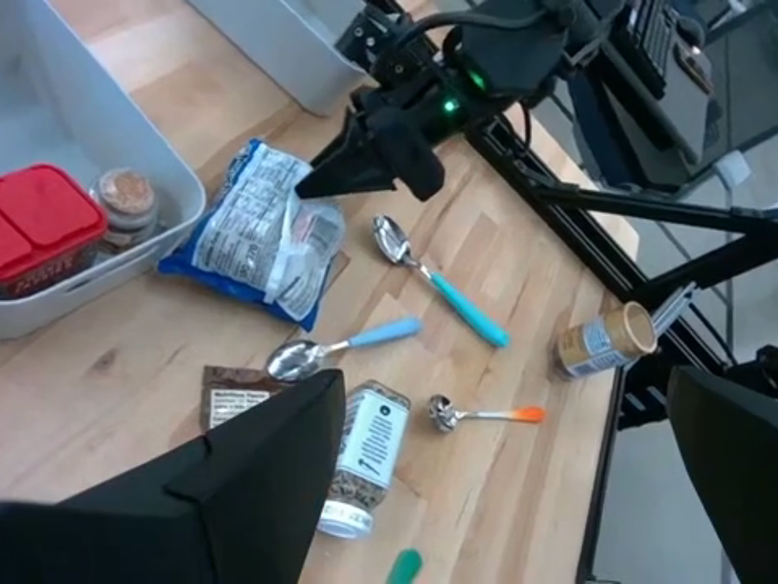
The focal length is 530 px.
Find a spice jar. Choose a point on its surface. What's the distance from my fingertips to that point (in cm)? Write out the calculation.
Where the fingertips would meet: pixel (510, 388), depth ≈ 11.0 cm
Spice jar: pixel (380, 406), depth ≈ 40.3 cm
Forward = object depth - fingertip depth = 40.3 - 11.0 = 29.3 cm
Right of the fingertips ≈ -7.3 cm
Down from the fingertips ≈ 6.5 cm
Distance = √(forward² + right² + down²) = √(29.3² + (-7.3)² + 6.5²) = 30.9 cm
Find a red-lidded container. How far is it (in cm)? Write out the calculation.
Location: (23, 224)
Edge pixels: (0, 176), (37, 291)
Apparent span = √((37 - 0)² + (291 - 176)²) = 121 px
True span ≈ 6.0 cm
Distance = focal length × true span / apparent span = 530 × 6.0 / 121 = 26.3 cm
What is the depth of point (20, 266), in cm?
25.4
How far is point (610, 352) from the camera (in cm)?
57.1
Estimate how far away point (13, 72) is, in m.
0.352
